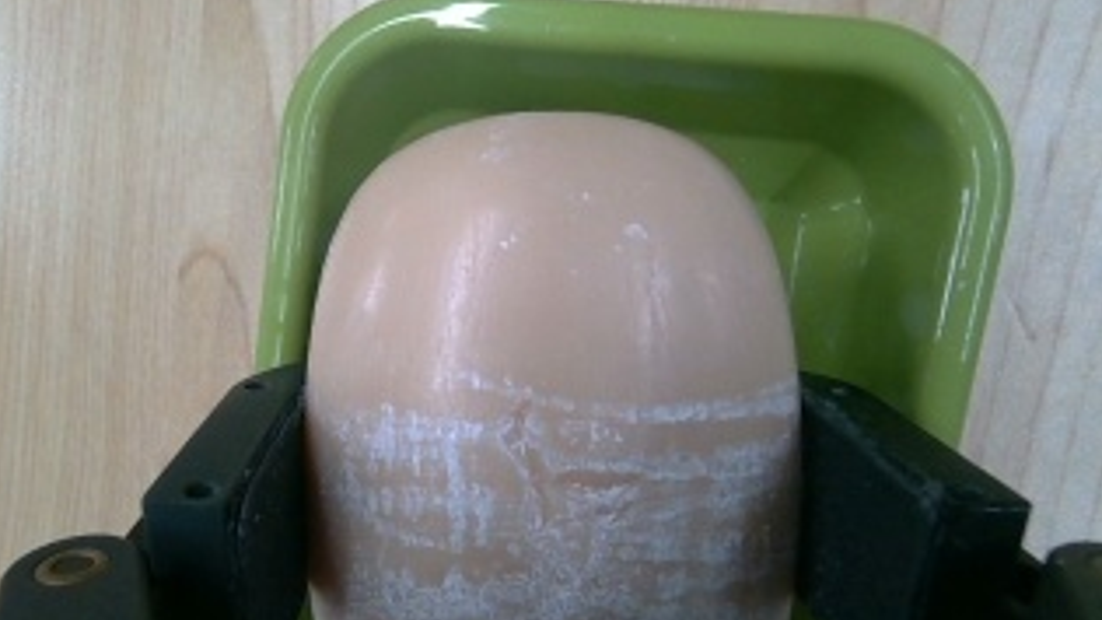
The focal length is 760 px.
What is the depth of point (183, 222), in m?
0.14
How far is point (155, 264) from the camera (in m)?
0.14
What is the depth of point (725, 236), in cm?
7.1
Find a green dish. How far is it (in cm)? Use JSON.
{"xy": [834, 103], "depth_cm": 9.5}
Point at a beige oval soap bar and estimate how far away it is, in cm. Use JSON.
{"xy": [554, 394], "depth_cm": 6.5}
